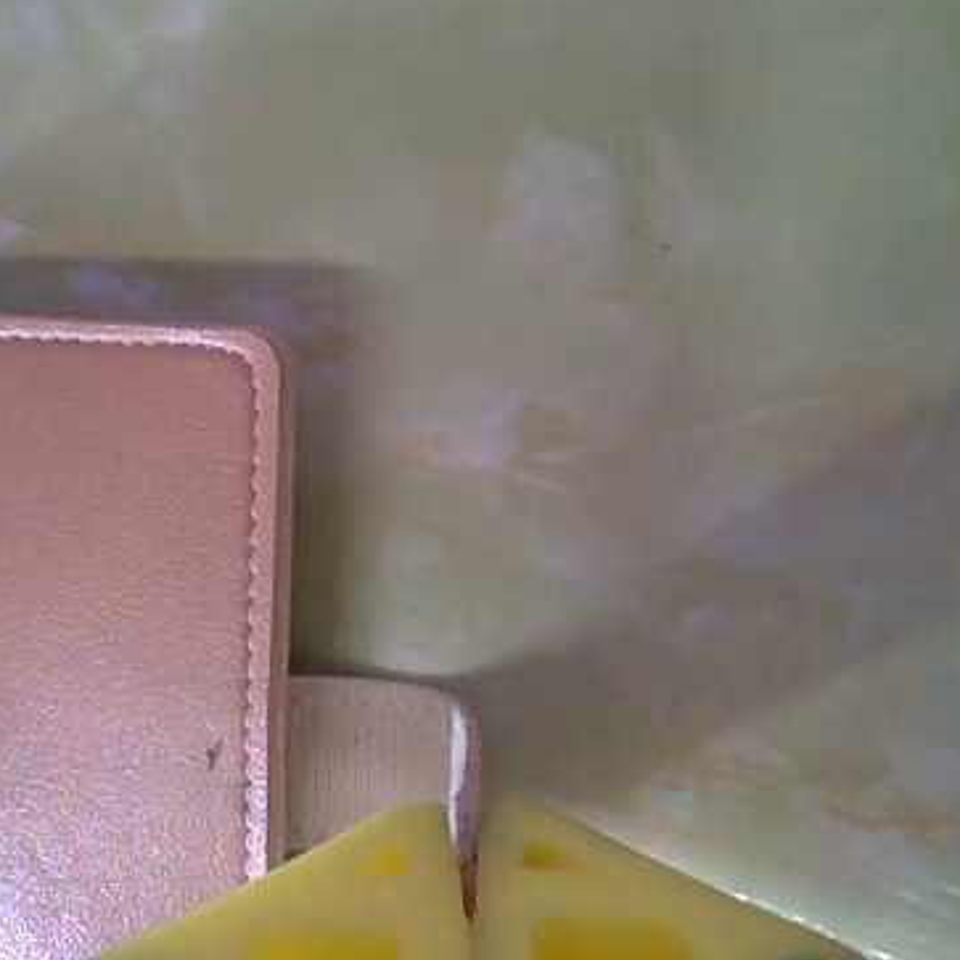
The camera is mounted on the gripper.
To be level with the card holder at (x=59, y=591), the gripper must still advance 35 mm.
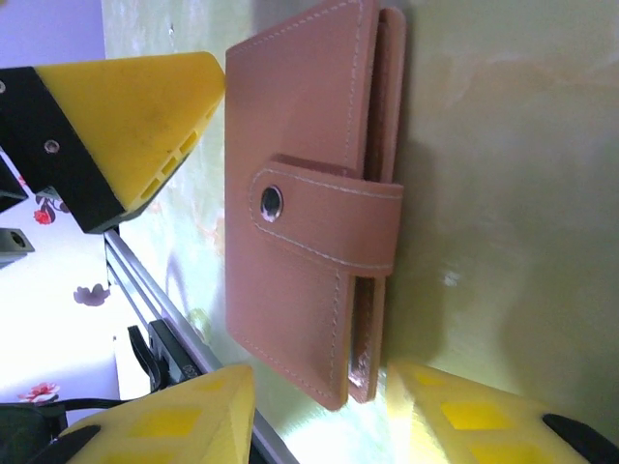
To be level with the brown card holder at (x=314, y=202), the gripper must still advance 23 mm.
